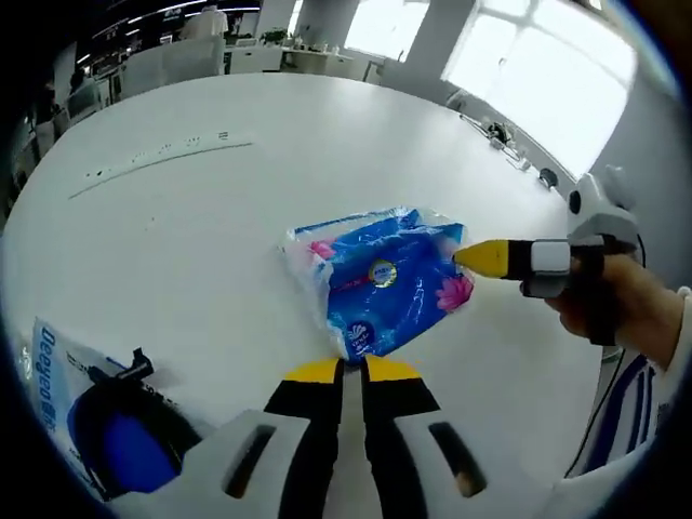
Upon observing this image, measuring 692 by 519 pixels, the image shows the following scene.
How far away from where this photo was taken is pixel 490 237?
25.9 cm

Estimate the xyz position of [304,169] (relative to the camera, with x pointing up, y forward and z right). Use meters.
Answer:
(0.094, 0.227, -0.051)

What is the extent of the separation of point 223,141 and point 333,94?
378mm

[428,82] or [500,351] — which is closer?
[500,351]

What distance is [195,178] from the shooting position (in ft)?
0.58

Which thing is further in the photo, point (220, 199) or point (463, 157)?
point (463, 157)

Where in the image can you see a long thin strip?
[160, 157]

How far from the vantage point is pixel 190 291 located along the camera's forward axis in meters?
0.12

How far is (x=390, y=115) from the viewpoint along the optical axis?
468 millimetres

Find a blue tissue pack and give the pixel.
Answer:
[381,280]

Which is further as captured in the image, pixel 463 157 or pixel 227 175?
pixel 463 157

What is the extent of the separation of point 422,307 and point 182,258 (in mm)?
178

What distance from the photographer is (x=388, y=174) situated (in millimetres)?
269

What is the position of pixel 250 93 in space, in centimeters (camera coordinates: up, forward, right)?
(35.6, 36.6, -22.3)

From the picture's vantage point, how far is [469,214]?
274mm

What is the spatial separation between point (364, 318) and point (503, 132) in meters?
1.53

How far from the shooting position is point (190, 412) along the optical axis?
3.06 inches

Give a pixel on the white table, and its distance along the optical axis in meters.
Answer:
(216, 207), 0.166 meters

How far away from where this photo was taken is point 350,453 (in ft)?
0.30

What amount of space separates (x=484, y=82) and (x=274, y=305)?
2.50 meters
